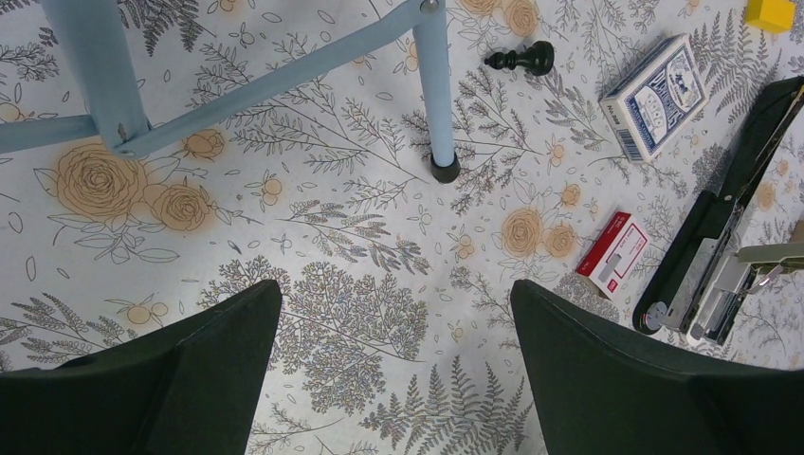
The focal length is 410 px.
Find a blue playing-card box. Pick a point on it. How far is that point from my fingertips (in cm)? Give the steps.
Where the fingertips would meet: at (397, 283), depth ≈ 14.9 cm
Blue playing-card box: at (657, 99), depth ≈ 33.1 cm
Forward = object depth - fingertip depth = 33.1 - 14.9 = 18.2 cm
Right of the fingertips ≈ 21.0 cm
Down from the fingertips ≈ -12.8 cm
Straight-line distance = √(forward² + right² + down²) = √(18.2² + 21.0² + (-12.8)²) = 30.6 cm
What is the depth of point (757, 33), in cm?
39.2
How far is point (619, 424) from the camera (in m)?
0.077
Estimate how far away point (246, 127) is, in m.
0.239
